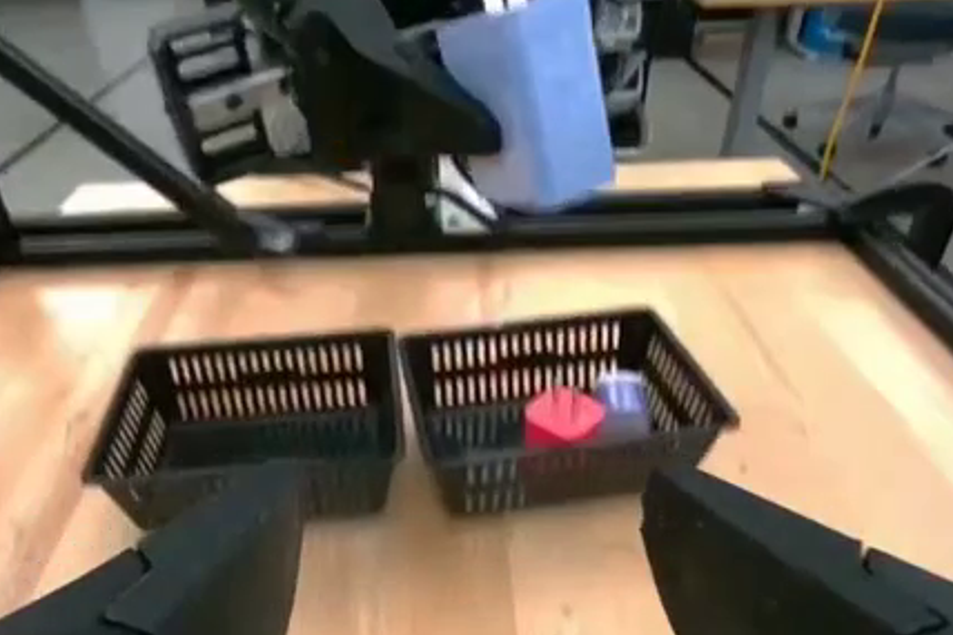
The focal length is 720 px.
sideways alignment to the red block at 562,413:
right: 7.0 centimetres
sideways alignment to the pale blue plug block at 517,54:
right: 2.0 centimetres
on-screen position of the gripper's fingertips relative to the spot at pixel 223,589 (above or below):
above
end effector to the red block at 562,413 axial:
23.5 centimetres
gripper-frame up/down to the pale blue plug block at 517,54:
up: 6.5 centimetres
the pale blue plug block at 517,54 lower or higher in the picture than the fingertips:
higher
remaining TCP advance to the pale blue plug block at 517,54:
10.9 centimetres
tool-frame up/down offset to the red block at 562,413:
down: 9.5 centimetres
